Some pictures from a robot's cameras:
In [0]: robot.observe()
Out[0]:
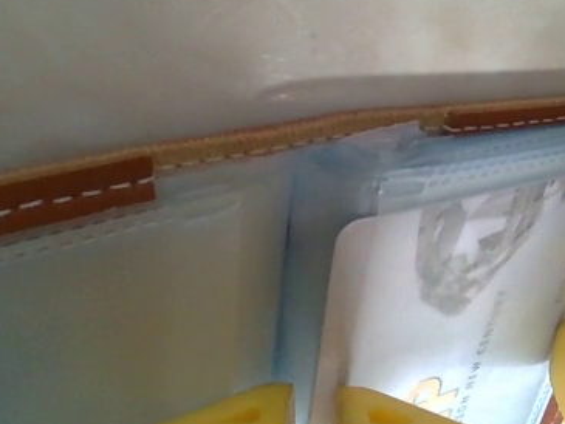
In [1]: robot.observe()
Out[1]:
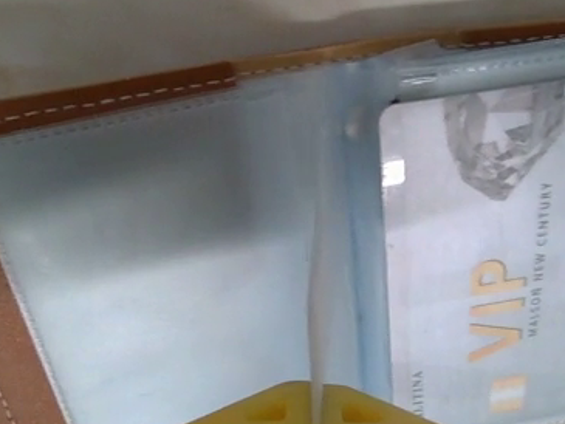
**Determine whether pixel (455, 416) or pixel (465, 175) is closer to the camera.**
pixel (465, 175)

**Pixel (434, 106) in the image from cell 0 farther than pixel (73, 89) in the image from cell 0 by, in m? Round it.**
0.02 m

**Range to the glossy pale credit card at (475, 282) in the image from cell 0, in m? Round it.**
0.09 m

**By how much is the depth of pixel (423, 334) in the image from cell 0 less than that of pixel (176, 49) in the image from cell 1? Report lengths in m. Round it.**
0.02 m

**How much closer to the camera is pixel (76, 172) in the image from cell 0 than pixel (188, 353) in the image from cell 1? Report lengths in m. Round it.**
0.06 m

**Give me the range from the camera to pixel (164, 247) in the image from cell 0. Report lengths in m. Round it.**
0.08 m

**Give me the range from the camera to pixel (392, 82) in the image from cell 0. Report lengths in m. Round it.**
0.08 m

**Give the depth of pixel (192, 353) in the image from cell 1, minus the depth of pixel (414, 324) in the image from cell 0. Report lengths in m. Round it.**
0.04 m

